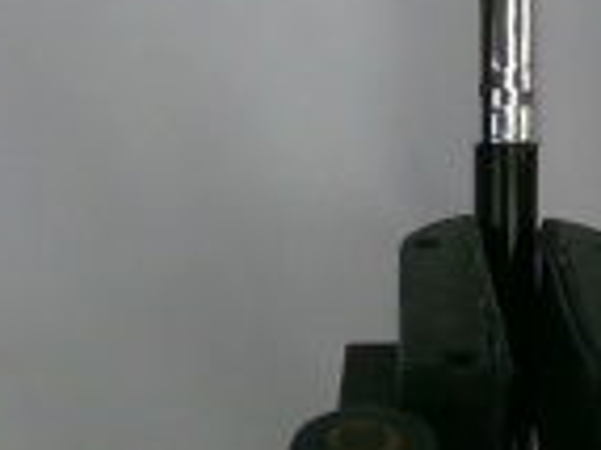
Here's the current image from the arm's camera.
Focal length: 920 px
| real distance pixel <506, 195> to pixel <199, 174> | 6cm. |
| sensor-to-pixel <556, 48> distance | 13cm. |
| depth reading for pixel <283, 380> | 13cm. |
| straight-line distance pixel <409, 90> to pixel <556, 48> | 2cm. |
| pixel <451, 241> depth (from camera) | 9cm. |
